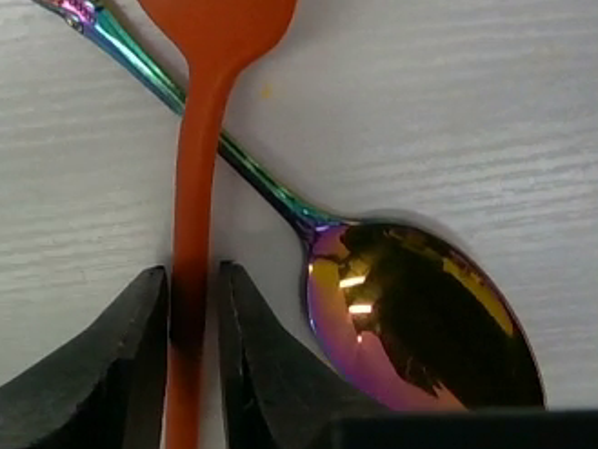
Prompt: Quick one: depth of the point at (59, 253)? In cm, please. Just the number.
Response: 15.0

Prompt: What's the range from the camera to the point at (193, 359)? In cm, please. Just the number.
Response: 15.2

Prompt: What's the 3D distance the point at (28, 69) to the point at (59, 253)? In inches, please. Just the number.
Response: 1.6

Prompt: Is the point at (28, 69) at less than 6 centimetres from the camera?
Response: no

